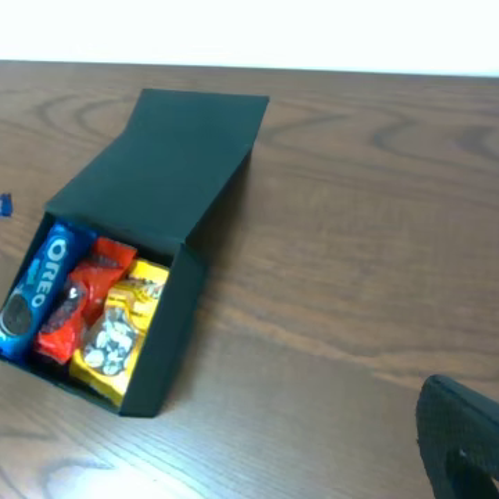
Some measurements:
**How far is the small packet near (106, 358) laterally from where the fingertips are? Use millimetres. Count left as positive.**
+95

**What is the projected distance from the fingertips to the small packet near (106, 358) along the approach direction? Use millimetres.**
316

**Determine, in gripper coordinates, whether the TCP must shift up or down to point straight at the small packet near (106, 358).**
down

